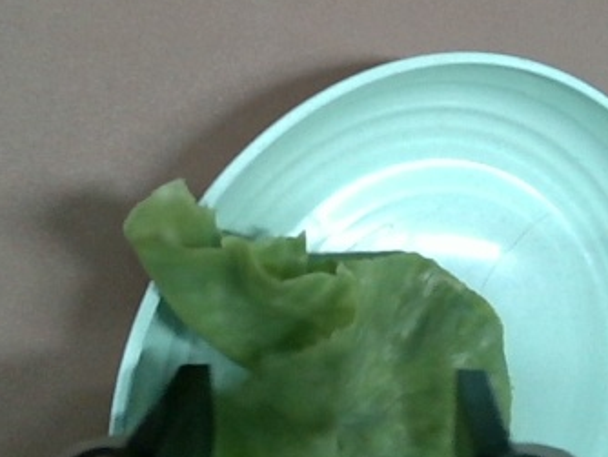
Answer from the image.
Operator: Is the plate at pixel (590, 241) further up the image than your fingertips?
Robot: yes
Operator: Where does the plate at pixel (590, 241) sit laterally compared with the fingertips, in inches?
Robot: right by 3.1 in
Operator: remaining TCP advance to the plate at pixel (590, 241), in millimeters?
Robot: 66 mm
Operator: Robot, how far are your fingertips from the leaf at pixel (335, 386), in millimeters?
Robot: 8 mm
